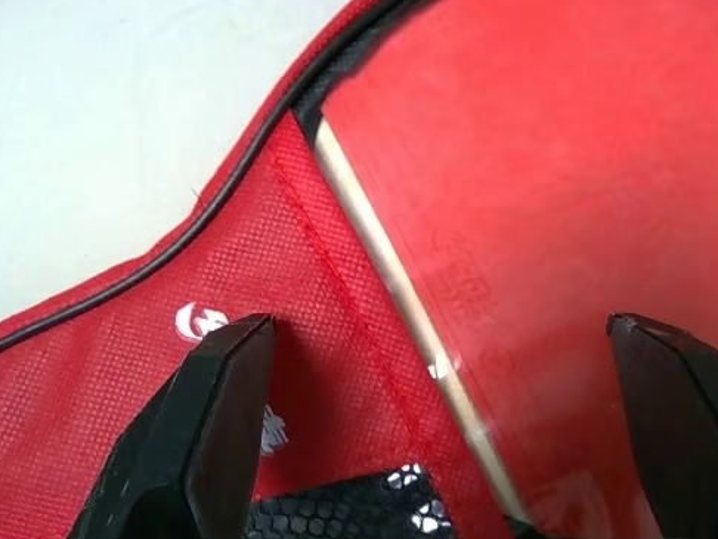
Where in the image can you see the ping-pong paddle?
[640,138]

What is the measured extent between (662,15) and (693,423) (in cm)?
9.9

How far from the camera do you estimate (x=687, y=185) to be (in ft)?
0.42

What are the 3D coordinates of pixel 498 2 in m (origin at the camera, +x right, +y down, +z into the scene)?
(0.034, -0.065, 0.142)

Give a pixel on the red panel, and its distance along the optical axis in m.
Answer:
(226, 259), 0.143 m

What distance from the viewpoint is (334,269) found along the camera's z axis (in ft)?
0.44

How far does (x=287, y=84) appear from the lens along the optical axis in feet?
0.47

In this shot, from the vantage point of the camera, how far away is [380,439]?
13.0cm

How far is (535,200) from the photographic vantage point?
0.13 m

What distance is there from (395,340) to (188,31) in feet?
0.32

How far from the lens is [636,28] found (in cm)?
13.5

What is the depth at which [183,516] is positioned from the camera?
0.271 feet

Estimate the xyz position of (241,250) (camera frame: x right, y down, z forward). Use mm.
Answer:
(-28, -4, 142)

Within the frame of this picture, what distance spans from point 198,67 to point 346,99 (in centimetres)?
4.1

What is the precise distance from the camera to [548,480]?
124mm

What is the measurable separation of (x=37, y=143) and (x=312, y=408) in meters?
0.10
